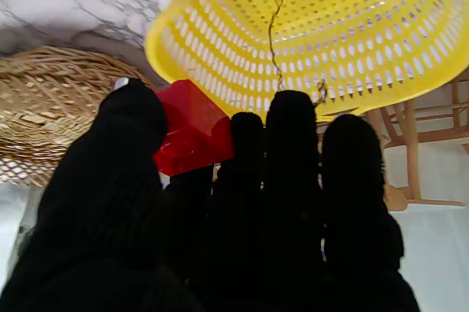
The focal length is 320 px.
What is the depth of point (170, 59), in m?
0.190
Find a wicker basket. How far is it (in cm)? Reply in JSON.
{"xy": [61, 79], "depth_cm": 24.8}
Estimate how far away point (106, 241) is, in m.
0.060
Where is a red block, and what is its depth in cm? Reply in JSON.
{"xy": [198, 145], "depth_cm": 11.7}
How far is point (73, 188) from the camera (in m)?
0.067
